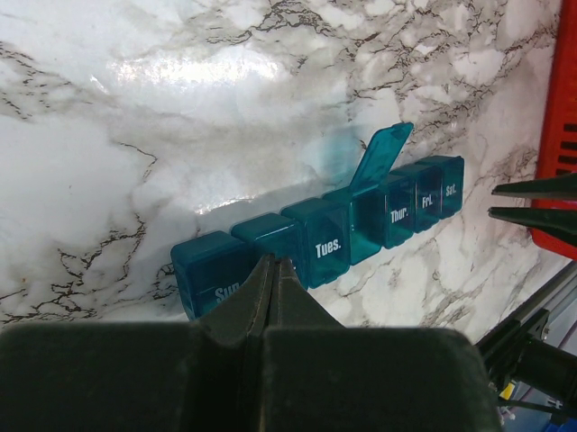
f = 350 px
Now determine: pixel (434, 302) or pixel (243, 207), which is farther from the camera?

pixel (434, 302)

Is it the case that pixel (313, 163) is closer to the camera than pixel (102, 94)? Write 1 for yes and 0 for no.

0

Please report the distance between the lens and pixel (429, 71). Measure in meters. Digits only.

0.231

I'd like the distance from the camera to pixel (152, 130). Measure in meters. Digits only.

0.134

Distance of pixel (514, 277) from the lens? Measure in meters. Digits only.

0.429

